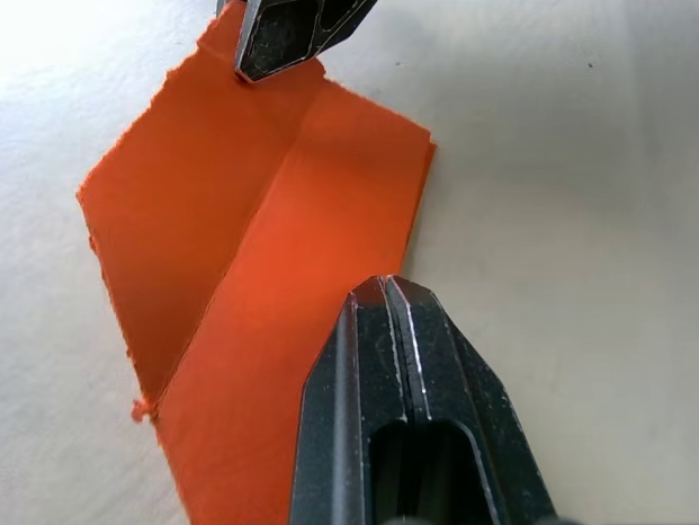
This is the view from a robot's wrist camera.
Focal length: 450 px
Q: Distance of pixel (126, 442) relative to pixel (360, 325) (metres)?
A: 0.052 metres
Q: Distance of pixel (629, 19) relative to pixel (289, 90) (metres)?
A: 0.152 metres
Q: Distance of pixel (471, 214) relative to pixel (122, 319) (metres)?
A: 0.091 metres
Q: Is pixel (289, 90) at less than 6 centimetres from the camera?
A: Nope
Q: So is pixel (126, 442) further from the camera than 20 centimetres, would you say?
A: Nope
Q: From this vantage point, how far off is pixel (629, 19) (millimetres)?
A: The depth is 182 millimetres.
